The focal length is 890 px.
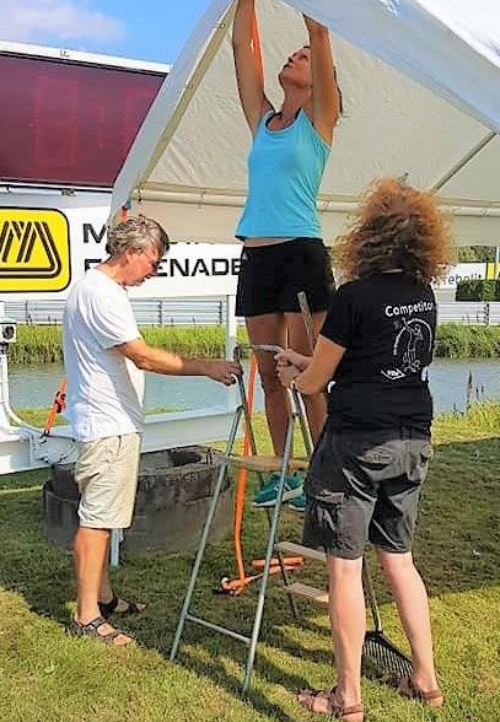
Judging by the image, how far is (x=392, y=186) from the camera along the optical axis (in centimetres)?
297

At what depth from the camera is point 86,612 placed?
371 centimetres

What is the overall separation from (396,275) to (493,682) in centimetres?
159

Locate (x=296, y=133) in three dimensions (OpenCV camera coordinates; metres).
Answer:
(0.18, -0.89, 3.44)

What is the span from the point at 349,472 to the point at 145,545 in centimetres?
227

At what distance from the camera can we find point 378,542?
3027 mm

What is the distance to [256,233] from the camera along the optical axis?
3.52 metres

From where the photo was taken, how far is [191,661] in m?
3.48

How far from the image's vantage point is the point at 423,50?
93.9 inches

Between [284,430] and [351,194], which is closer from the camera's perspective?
[284,430]

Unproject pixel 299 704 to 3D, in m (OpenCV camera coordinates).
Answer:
(0.17, 1.20, 3.13)

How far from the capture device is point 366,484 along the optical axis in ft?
9.54

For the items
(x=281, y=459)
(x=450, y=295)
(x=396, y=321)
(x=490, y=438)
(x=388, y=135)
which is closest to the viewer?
(x=396, y=321)

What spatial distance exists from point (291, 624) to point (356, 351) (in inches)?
60.5

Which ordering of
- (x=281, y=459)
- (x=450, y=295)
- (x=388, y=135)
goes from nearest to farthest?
1. (x=281, y=459)
2. (x=388, y=135)
3. (x=450, y=295)

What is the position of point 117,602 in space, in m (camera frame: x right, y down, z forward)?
(-0.60, 1.09, 4.03)

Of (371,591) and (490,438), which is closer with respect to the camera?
(371,591)

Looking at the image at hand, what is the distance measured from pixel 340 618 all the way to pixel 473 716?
598 mm

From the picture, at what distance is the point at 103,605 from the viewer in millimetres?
4002

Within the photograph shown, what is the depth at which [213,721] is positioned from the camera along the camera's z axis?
3014 millimetres

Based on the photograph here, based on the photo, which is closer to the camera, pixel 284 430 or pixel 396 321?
pixel 396 321

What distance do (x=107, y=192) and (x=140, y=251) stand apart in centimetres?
176

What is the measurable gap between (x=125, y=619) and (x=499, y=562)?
2.01 meters
